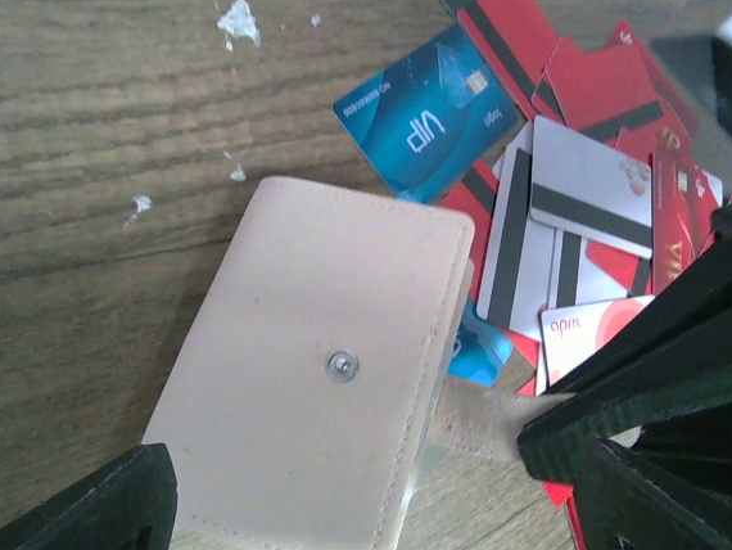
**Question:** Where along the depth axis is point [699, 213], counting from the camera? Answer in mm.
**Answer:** 295 mm

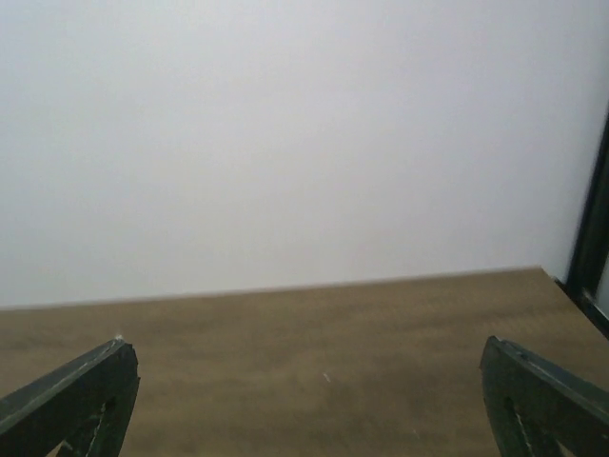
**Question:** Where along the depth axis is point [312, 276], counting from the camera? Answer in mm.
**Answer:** 548 mm

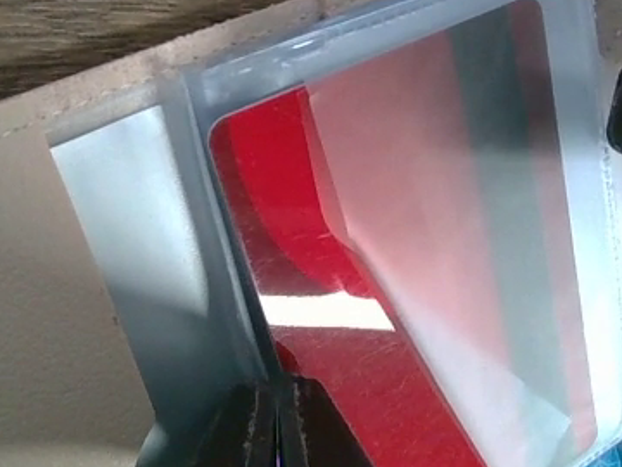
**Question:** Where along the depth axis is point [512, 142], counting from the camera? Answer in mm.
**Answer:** 108 mm

